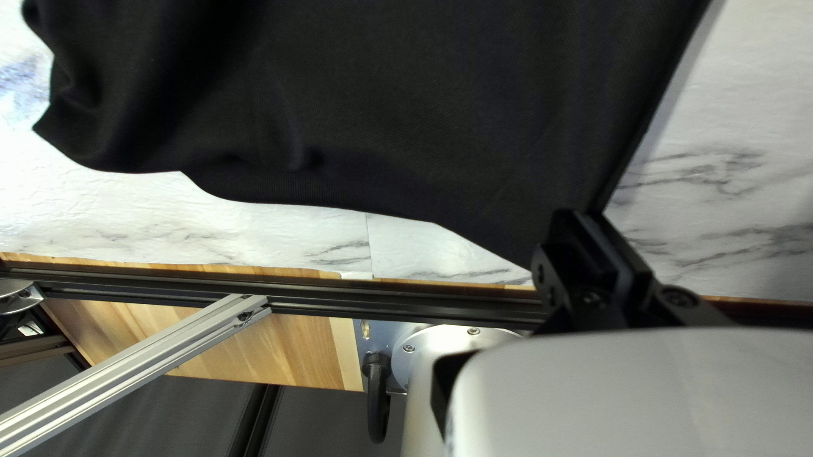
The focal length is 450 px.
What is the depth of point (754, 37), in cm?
18.8
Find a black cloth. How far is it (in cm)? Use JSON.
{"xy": [450, 113], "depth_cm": 21.0}
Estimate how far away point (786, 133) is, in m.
0.213
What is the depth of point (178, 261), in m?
0.322
